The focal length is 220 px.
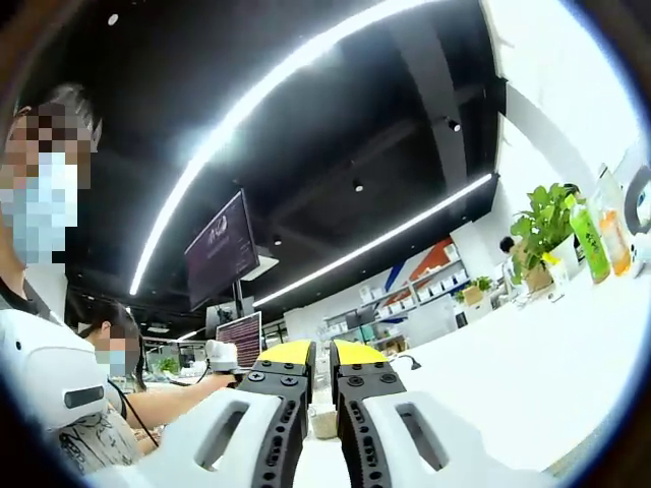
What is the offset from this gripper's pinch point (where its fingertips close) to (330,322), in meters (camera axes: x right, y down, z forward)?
(0.165, 1.972, 5.076)

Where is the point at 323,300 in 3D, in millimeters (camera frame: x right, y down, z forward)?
(22, 1539, 5631)

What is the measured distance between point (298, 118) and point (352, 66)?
760mm

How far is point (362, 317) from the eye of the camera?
396.7 centimetres

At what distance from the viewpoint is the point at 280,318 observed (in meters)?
5.585

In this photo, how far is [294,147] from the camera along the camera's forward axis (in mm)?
2141

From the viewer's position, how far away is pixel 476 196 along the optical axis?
149.84 inches

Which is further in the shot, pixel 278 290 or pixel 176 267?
pixel 278 290

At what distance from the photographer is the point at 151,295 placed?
354.7cm

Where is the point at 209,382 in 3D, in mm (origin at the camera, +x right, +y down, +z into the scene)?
(-248, 304, 345)

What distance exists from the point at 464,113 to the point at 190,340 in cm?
758.4

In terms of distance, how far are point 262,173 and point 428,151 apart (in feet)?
7.345

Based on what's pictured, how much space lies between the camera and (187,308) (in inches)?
171.73

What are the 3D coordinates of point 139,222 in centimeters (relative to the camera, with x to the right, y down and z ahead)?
(-251.8, -28.9, 214.3)

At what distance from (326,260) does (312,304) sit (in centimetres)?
190.4

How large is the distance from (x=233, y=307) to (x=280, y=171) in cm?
159.7

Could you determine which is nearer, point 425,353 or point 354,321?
point 425,353

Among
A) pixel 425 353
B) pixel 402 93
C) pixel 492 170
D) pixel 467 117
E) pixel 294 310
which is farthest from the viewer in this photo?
pixel 294 310

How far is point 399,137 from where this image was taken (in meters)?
2.304

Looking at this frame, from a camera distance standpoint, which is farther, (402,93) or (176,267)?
(176,267)

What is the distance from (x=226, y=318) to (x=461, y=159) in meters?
3.905

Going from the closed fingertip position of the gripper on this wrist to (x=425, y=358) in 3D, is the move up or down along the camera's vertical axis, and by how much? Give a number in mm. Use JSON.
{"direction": "down", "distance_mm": 379}

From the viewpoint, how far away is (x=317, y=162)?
2.372 m

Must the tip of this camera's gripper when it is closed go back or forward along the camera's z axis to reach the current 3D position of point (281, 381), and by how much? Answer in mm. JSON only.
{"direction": "back", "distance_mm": 62}

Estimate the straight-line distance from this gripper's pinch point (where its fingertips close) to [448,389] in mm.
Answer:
348

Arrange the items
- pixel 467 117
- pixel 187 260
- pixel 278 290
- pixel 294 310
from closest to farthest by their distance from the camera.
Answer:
1. pixel 187 260
2. pixel 467 117
3. pixel 278 290
4. pixel 294 310

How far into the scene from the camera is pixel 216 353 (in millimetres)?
389
